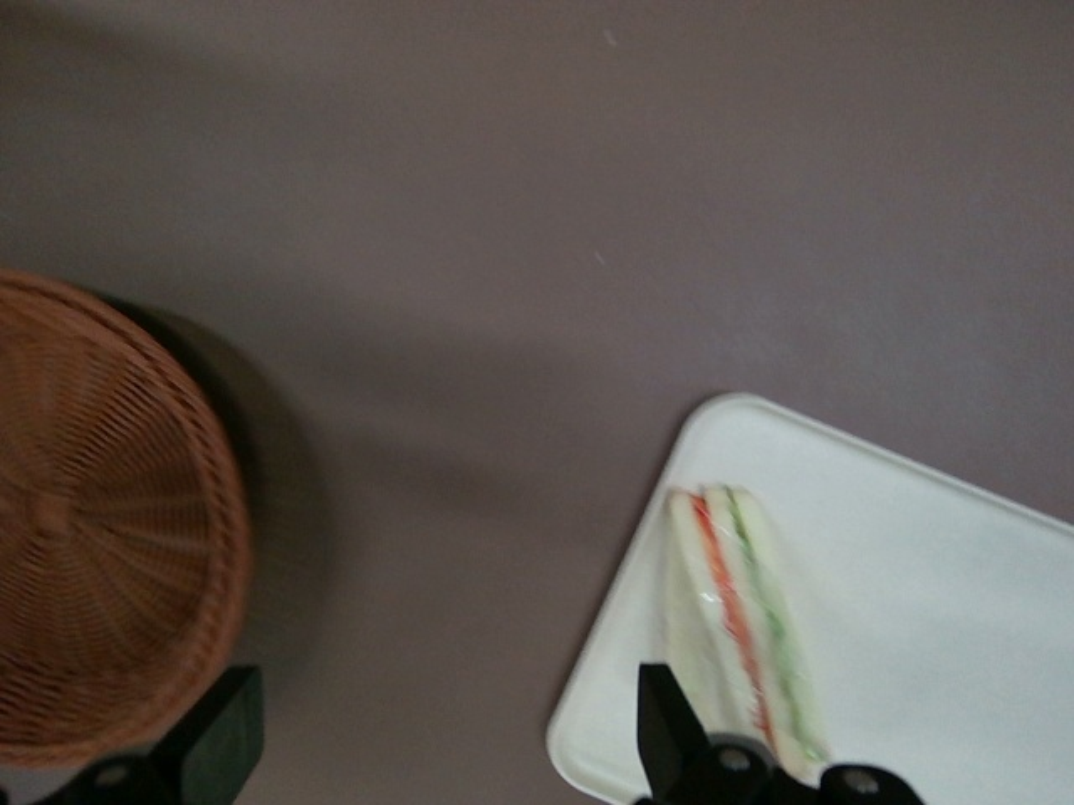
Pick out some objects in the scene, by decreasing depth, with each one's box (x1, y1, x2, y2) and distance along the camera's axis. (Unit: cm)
1. brown wicker basket: [0, 270, 250, 766], 41.0 cm
2. white tray: [547, 394, 1074, 805], 37.9 cm
3. wrapped sandwich: [666, 486, 827, 782], 37.3 cm

